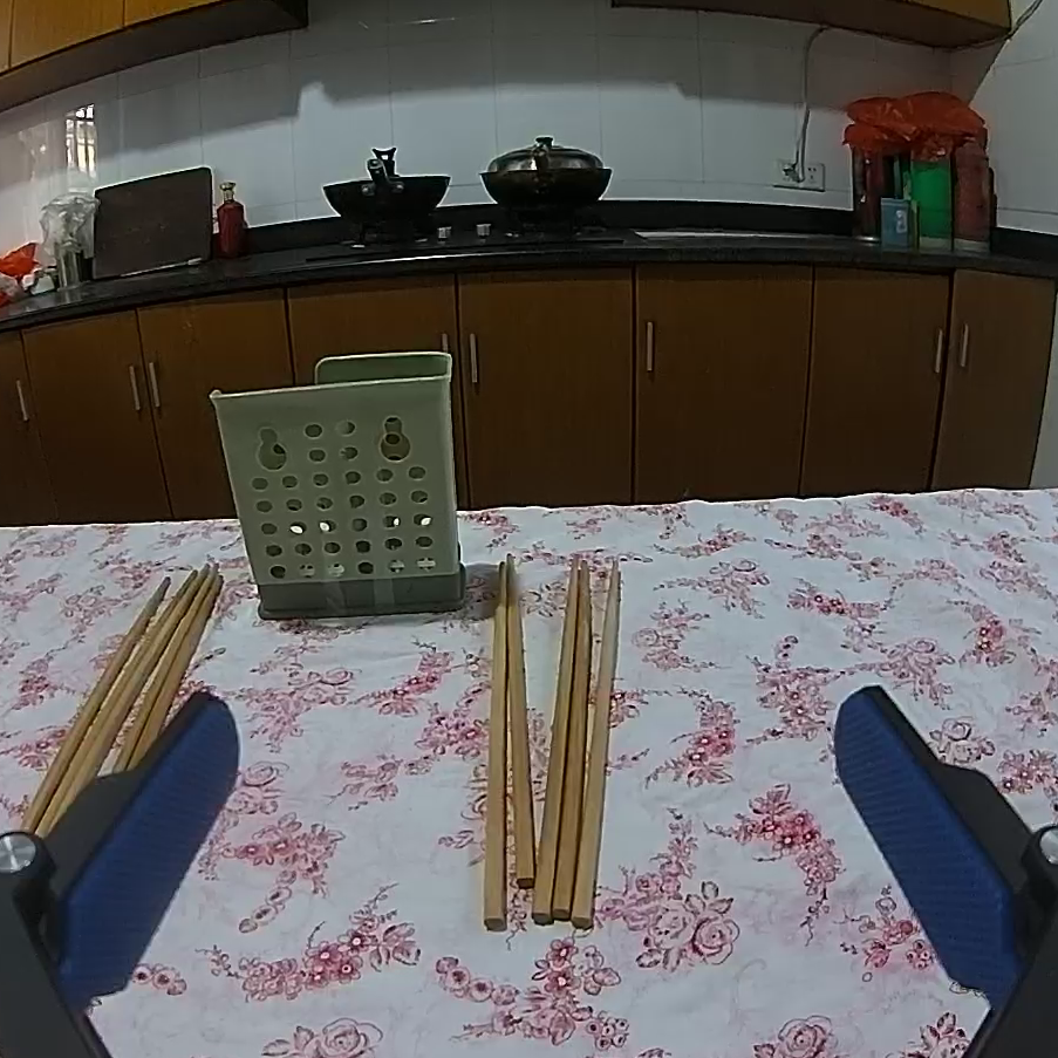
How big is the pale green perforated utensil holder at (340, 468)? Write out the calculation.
Real size: about 15.4 cm
Edge pixels: (330, 358), (345, 615)
Size in the image = sqrt((345 - 330)^2 + (615 - 358)^2) = 257 px
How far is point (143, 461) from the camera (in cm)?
155.8
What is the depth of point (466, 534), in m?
0.513
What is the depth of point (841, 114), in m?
1.814
